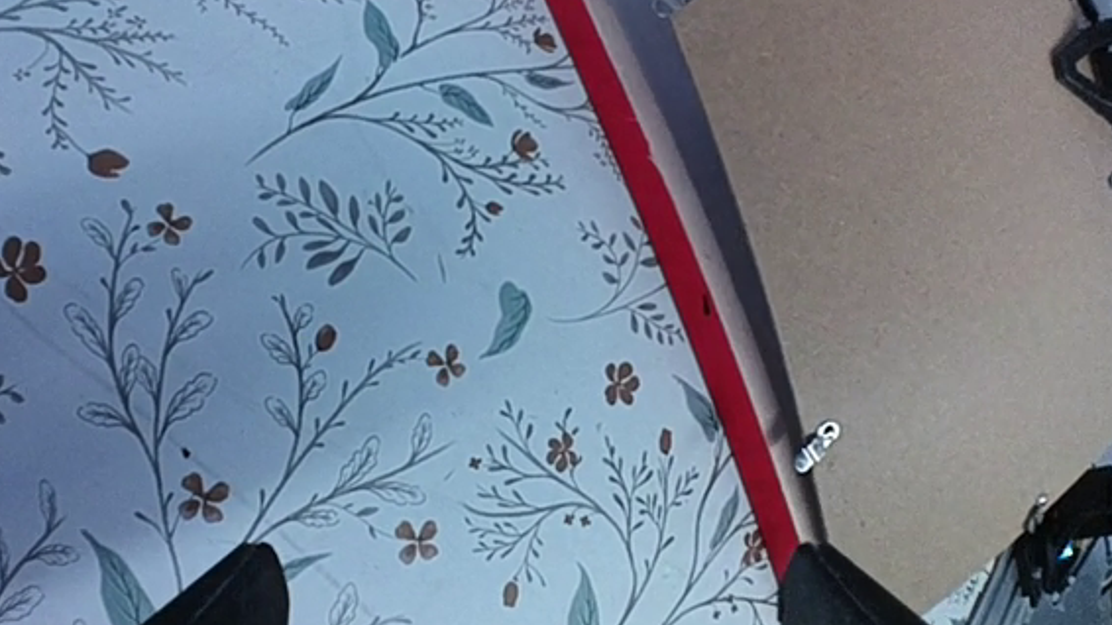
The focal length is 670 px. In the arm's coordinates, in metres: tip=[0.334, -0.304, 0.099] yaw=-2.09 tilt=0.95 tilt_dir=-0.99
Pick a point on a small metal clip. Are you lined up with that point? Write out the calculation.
Small metal clip: at (820, 443)
Spot straight below the gripper: (348, 539)
Error right in the image ≈ 0.163 m
Error up in the image ≈ 0.029 m
Image right, in the arm's axes = (cos(yaw), sin(yaw)) = (cos(-2.09), sin(-2.09)) = (-0.496, -0.868)
Image up, in the arm's axes = (-sin(yaw), cos(yaw)) = (0.868, -0.496)
Move = error right * image right + error up * image up = 0.163 * (-0.496, -0.868) + 0.029 * (0.868, -0.496) = (-0.056, -0.156) m
Goal = tip + move = (0.334, -0.304) + (-0.056, -0.156) = (0.278, -0.460) m
Distance to move = sqrt((-0.056)^2 + (-0.156)^2) = 0.166 m
Lined up (within 0.02 m)? 0.166 >= 0.02, so no
